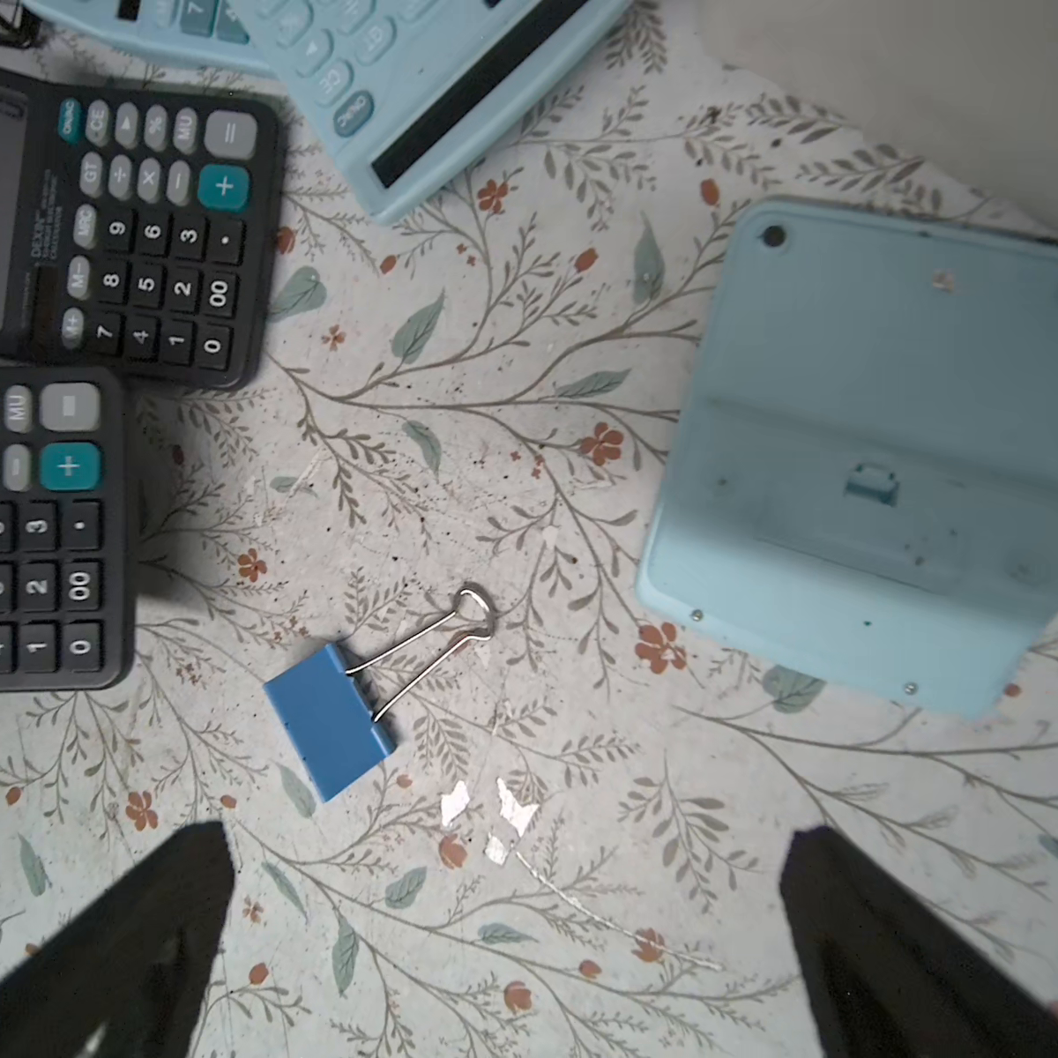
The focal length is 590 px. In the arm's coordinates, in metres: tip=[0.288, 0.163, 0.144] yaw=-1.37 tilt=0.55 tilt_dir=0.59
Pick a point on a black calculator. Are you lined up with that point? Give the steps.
Black calculator: pixel (100, 196)
Going straight down, the gripper lands at: (595, 672)
Gap right in the picture ≈ -0.219 m
Gap up in the picture ≈ 0.191 m
Picture right, in the arm's axes = (cos(yaw), sin(yaw)) = (cos(-1.37), sin(-1.37)) = (0.199, -0.980)
Picture up, in the arm's axes = (-sin(yaw), cos(yaw)) = (0.980, 0.199)
Move = gap right × picture right + gap up × picture up = -0.219 × (0.199, -0.980) + 0.191 × (0.980, 0.199) = (0.144, 0.253) m
Target = tip + move = (0.288, 0.163) + (0.144, 0.253) = (0.432, 0.416) m
Length of the move = √(0.144² + 0.253²) = 0.291 m
Lined up (within 0.02 m)? 0.291 ≥ 0.02, so no
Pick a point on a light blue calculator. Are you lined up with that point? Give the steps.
Light blue calculator: pixel (411, 78)
Going straight down, the gripper lands at: (595, 672)
Gap right in the picture ≈ -0.068 m
Gap up in the picture ≈ 0.212 m
Picture right, in the arm's axes = (cos(yaw), sin(yaw)) = (cos(-1.37), sin(-1.37)) = (0.199, -0.980)
Picture up, in the arm's axes = (-sin(yaw), cos(yaw)) = (0.980, 0.199)
Move = gap right × picture right + gap up × picture up = -0.068 × (0.199, -0.980) + 0.212 × (0.980, 0.199) = (0.194, 0.109) m
Target = tip + move = (0.288, 0.163) + (0.194, 0.109) = (0.482, 0.272) m
Length of the move = √(0.194² + 0.109²) = 0.223 m
Lined up (within 0.02 m)? 0.223 ≥ 0.02, so no
